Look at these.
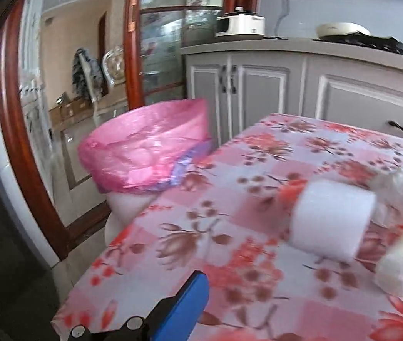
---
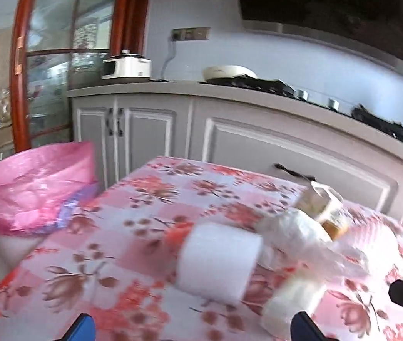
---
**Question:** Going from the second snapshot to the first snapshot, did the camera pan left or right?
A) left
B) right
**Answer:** A) left

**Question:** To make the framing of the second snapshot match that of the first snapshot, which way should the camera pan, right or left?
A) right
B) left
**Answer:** B) left

